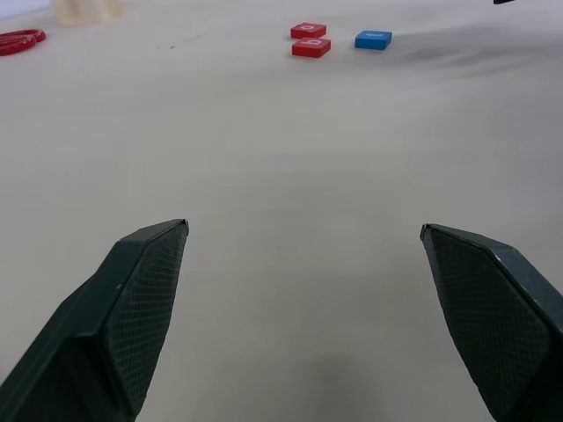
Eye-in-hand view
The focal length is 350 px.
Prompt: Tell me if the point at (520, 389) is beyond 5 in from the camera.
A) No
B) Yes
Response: A

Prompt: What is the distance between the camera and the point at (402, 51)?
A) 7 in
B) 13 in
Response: B

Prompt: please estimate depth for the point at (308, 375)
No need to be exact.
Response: 4 in

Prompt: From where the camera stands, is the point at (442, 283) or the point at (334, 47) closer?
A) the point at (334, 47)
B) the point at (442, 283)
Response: B

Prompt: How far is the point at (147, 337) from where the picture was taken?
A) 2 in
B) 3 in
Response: B

